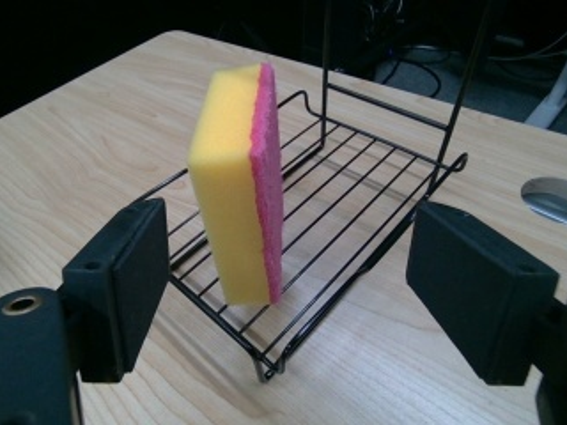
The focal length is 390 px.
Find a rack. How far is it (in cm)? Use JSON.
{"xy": [376, 177], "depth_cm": 32.8}
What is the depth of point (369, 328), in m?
0.24
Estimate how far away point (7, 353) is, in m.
0.06
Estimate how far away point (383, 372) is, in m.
0.22
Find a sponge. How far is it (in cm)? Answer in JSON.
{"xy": [234, 154], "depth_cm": 13.9}
